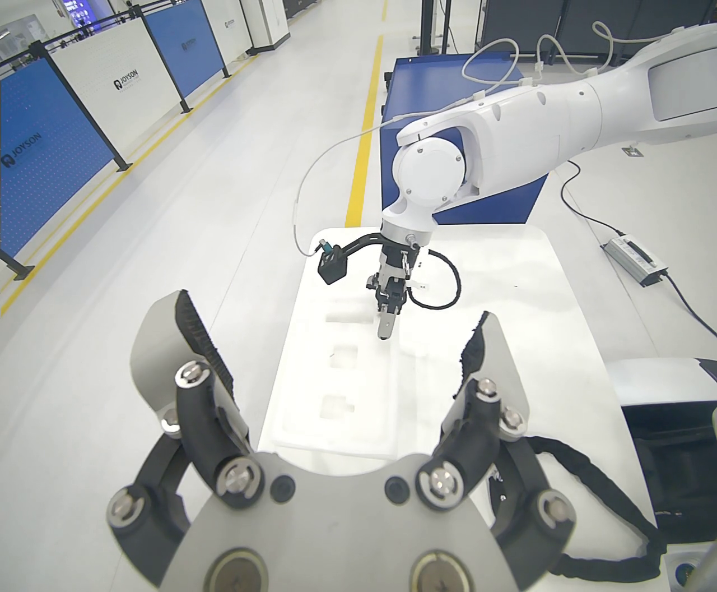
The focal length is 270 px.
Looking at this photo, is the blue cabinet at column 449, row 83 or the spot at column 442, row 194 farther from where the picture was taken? The blue cabinet at column 449, row 83.
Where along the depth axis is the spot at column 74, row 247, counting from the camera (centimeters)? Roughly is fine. 199 cm.
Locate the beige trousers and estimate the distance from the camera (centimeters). Not in the image.
